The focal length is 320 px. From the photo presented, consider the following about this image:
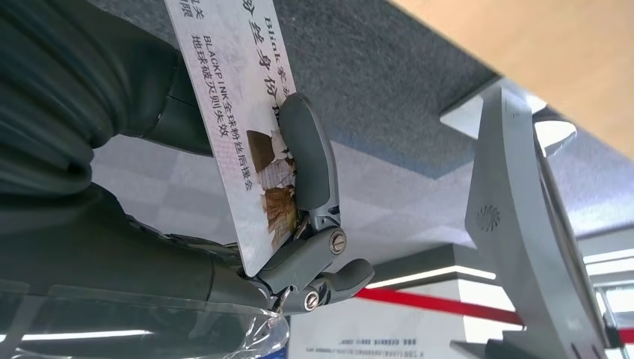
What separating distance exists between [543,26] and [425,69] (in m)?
1.100

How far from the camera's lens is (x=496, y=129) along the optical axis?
1.193 meters

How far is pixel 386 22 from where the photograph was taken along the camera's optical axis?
41.67 inches

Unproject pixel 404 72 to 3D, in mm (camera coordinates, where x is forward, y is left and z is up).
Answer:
(1248, -343, 430)

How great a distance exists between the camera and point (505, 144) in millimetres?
1152

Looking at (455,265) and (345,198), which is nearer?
(345,198)

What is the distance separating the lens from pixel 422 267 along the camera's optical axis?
331.9 centimetres

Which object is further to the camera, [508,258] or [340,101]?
[340,101]

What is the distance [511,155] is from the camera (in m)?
1.145

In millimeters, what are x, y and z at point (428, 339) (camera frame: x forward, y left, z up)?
(2945, -1033, -1442)

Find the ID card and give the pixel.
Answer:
(240, 120)

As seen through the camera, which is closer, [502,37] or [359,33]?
[502,37]

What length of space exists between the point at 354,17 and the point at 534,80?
3.033 feet

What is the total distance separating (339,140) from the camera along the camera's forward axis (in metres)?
1.669

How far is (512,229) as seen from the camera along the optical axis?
3.430 feet

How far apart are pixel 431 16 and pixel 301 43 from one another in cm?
102.7

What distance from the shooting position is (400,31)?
3.551 feet

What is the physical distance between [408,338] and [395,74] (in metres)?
2.747
